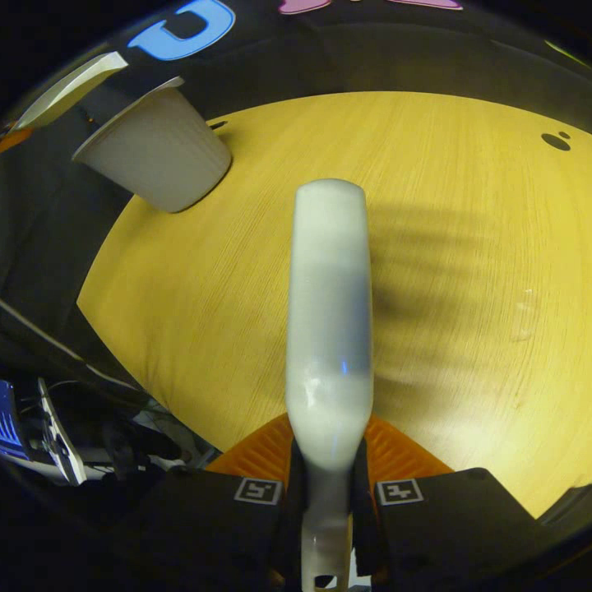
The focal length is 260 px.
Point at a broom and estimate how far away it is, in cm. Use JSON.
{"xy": [328, 312], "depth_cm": 10.3}
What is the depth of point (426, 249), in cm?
24.1
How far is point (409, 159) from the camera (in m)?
0.282
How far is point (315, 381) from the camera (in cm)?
9.6
